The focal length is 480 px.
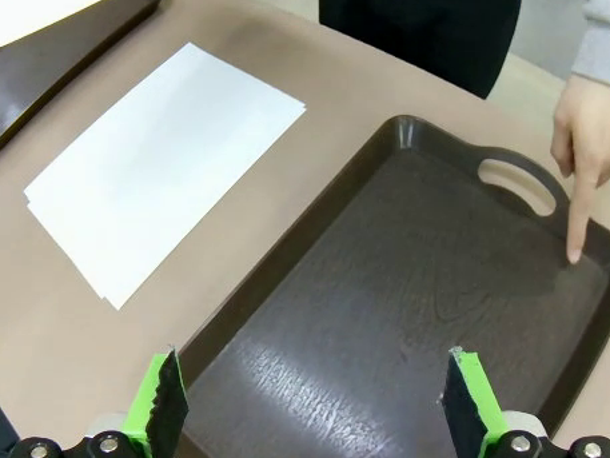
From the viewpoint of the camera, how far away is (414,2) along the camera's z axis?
64.5 cm

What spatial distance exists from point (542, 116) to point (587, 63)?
135.1cm

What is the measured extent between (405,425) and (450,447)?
42mm

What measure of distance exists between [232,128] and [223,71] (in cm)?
10.0

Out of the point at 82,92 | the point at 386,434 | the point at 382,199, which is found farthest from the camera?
the point at 82,92

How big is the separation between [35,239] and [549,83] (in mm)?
1713

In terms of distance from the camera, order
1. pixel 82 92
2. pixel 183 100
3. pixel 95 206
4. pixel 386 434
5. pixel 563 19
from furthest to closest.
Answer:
1. pixel 563 19
2. pixel 82 92
3. pixel 183 100
4. pixel 95 206
5. pixel 386 434

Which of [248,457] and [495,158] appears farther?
[495,158]

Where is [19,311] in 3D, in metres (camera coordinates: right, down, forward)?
(-0.319, 0.093, 0.470)

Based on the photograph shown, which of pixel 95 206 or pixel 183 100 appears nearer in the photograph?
pixel 95 206

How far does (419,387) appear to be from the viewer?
1.236ft

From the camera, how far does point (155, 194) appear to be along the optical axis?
0.509 m

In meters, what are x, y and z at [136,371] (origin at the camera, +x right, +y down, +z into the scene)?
(-0.158, 0.134, 0.422)

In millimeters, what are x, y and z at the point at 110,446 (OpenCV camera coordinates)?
(-42, 47, 90)

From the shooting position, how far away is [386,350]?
396 mm

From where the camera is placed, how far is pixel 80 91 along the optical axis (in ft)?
2.012

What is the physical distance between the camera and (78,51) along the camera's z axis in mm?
653

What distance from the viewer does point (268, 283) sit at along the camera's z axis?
1.407 feet

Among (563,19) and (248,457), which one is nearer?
(248,457)

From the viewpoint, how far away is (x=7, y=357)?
1.465 feet

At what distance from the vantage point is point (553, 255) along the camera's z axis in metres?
0.408

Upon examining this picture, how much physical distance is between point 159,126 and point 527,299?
0.447 meters

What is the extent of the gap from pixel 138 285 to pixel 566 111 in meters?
0.425
